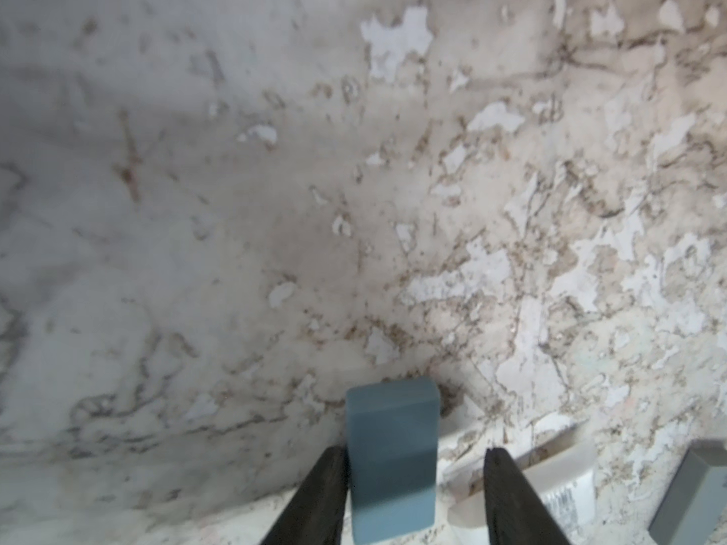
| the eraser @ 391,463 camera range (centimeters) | 9.0 |
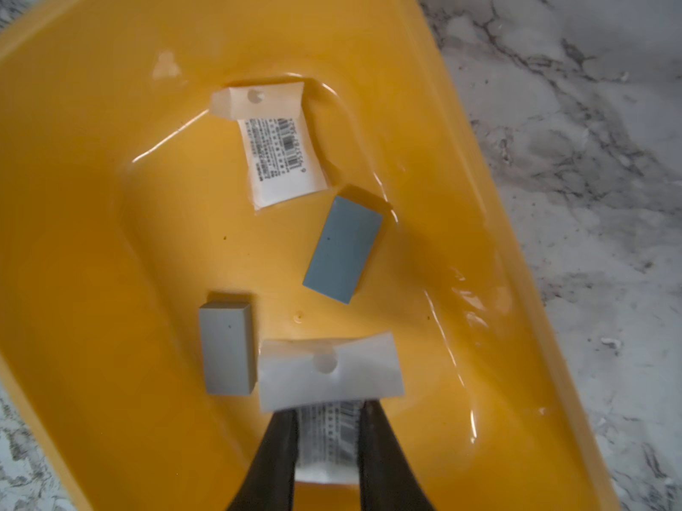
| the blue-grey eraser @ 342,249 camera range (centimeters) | 13.9 |
